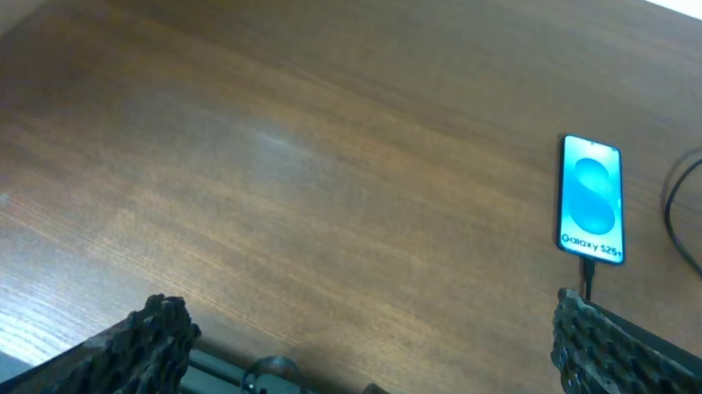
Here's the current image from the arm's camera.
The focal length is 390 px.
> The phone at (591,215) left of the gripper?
nope
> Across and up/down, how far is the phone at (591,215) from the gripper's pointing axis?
0.250 metres to the right; 0.160 metres down
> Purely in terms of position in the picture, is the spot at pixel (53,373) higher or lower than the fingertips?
lower
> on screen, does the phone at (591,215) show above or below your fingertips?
above
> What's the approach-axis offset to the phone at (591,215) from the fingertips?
0.314 metres
